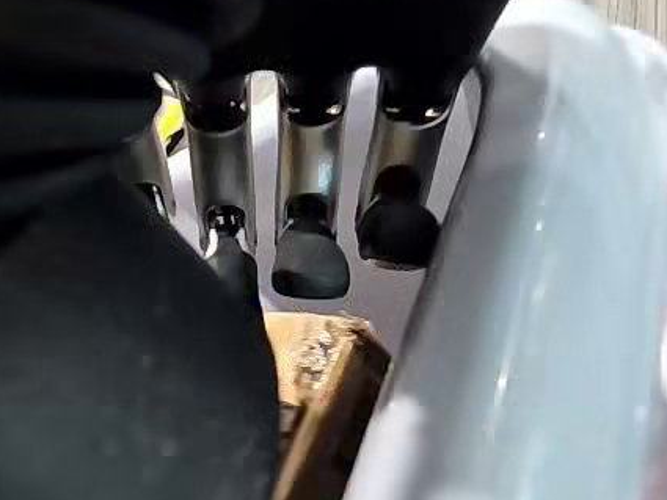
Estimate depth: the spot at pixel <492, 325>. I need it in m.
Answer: 0.088 m
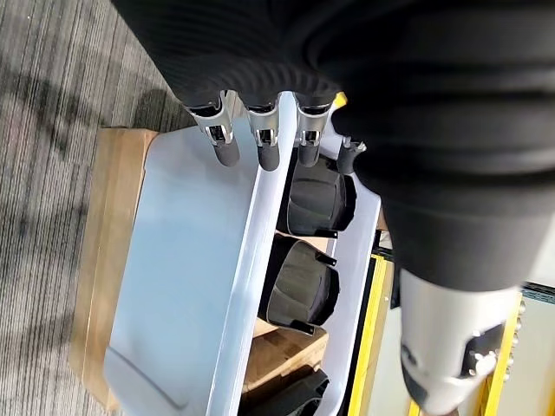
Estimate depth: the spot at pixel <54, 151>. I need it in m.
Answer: 0.433 m
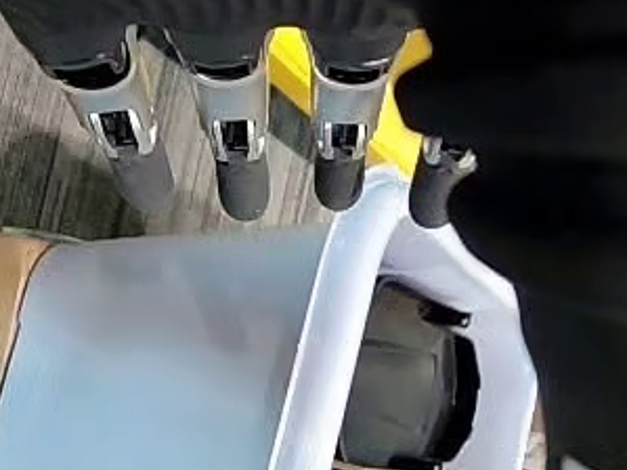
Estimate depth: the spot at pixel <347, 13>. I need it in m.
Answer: 0.096 m
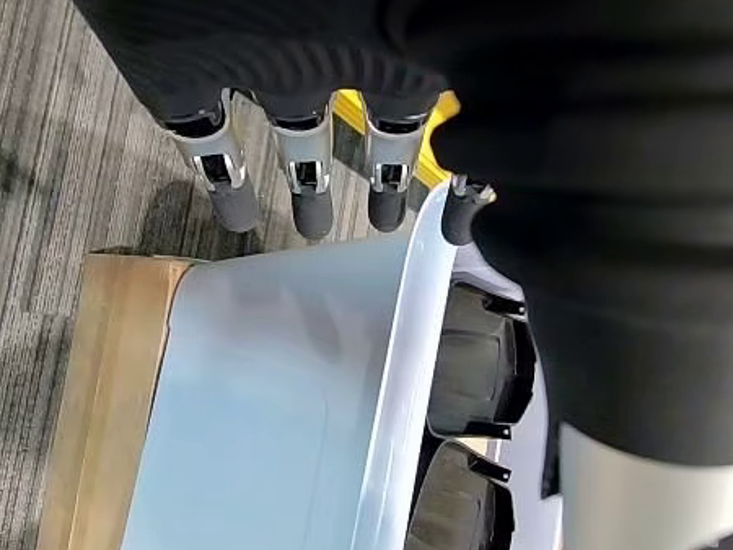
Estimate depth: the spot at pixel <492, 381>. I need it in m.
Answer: 0.474 m
